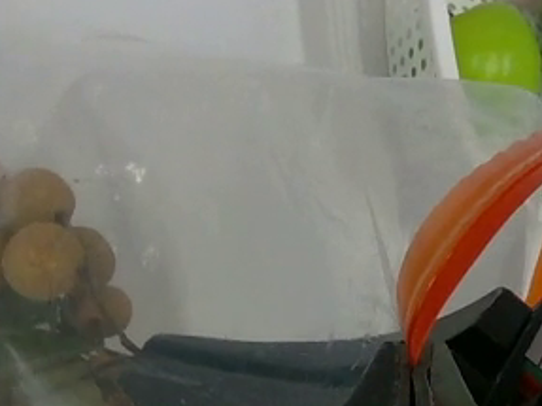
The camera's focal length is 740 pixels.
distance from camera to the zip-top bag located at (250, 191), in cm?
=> 40cm.
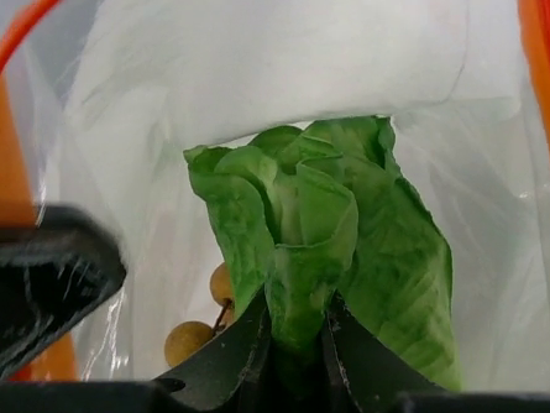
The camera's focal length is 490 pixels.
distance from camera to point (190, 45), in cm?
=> 41cm.
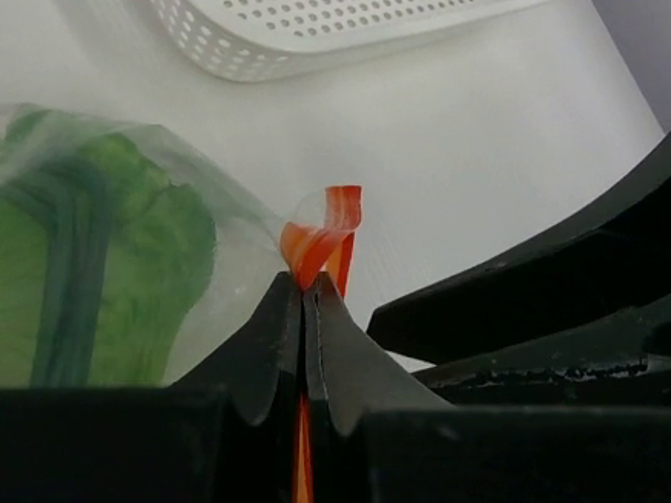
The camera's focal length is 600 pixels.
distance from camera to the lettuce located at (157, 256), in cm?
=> 32cm.
